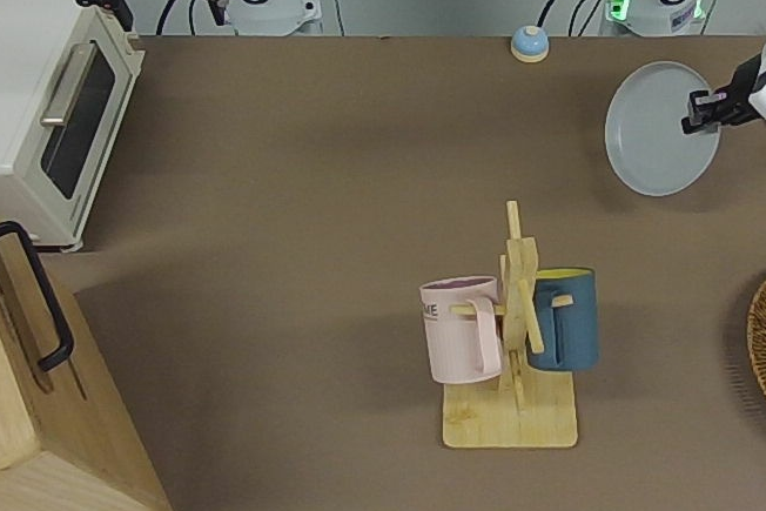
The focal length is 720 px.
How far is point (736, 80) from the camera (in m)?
0.862
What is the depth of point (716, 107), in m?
0.888
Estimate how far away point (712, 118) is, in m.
0.929
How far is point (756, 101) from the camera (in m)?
0.780
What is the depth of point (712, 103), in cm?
88.9
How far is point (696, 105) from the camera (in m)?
0.892
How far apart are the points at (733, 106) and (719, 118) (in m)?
0.029
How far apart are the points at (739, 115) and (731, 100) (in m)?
0.055
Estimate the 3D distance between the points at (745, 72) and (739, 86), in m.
0.018
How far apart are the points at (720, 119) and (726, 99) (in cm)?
4.2
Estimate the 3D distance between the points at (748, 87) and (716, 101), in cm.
5.2
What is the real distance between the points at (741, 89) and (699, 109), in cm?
5.8
